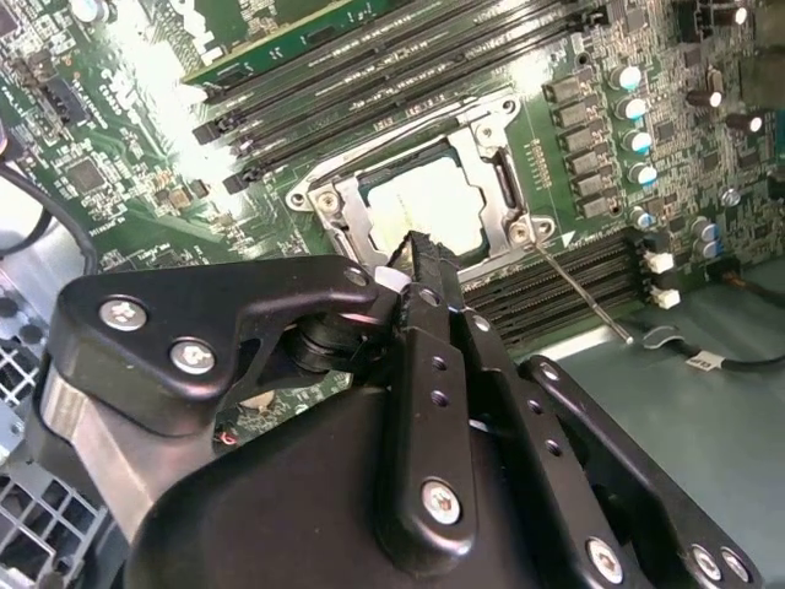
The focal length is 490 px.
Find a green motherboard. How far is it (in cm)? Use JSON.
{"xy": [200, 129], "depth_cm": 17.4}
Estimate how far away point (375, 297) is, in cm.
11.3
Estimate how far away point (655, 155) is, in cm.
20.5
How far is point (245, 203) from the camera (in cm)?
20.6
